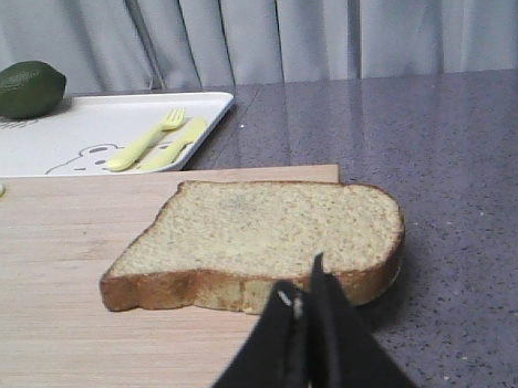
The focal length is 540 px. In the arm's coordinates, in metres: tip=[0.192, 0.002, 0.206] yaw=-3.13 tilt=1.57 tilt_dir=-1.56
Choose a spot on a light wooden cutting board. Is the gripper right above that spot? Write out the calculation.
Light wooden cutting board: at (48, 367)
Where the gripper would land: below the picture
Gap right in the picture ≈ -0.115 m
Gap up in the picture ≈ 0.088 m
Picture right, in the arm's axes = (cos(yaw), sin(yaw)) = (cos(-3.13), sin(-3.13)) = (-1.000, -0.012)
Picture up, in the arm's axes = (-sin(yaw), cos(yaw)) = (0.012, -1.000)
Move = gap right * picture right + gap up * picture up = -0.115 * (-1.000, -0.012) + 0.088 * (0.012, -1.000) = (0.116, -0.087) m
New position = tip + move = (0.192, 0.002) + (0.116, -0.087) = (0.308, -0.085) m
Distance to move = sqrt(0.116^2 + (-0.087)^2) = 0.145 m
Lined up (within 0.02 m)? 0.145 >= 0.02, so no
